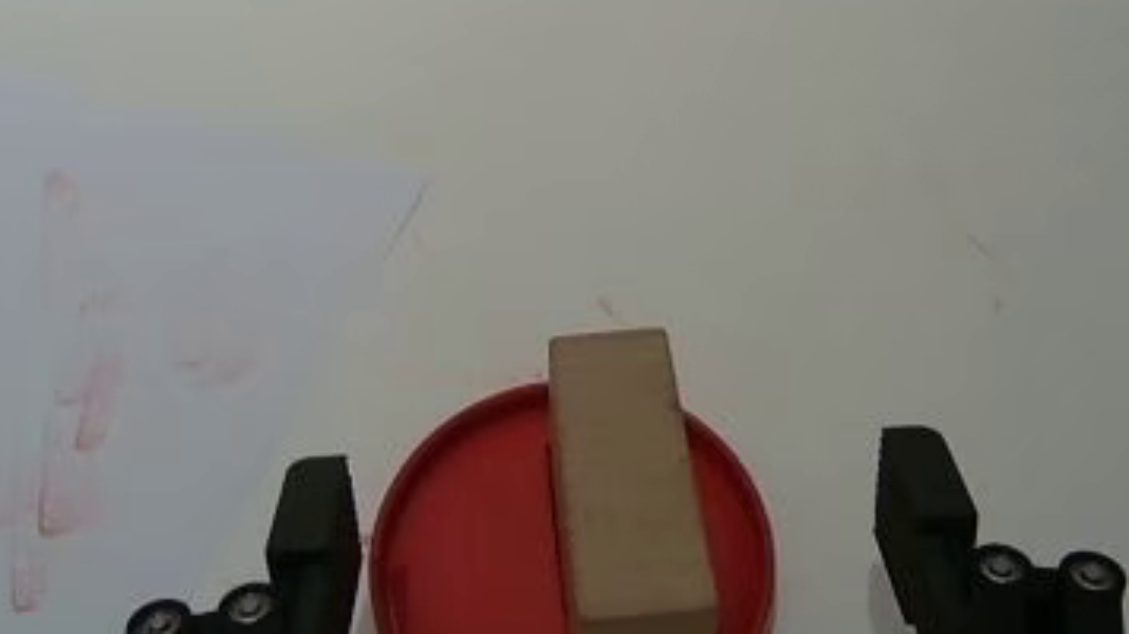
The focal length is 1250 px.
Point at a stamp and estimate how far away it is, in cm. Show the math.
Position in the image: (629, 518)
Edges: (558, 528), (700, 513)
Apparent size = √((700 - 558)² + (528 - 513)²) = 143 px
Actual size ≈ 2.0 cm
Distance = focal length × actual size / apparent size = 1250 × 2.0 / 143 = 17.5 cm
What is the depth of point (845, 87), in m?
0.300
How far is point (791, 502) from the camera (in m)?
0.228
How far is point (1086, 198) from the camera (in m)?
0.278
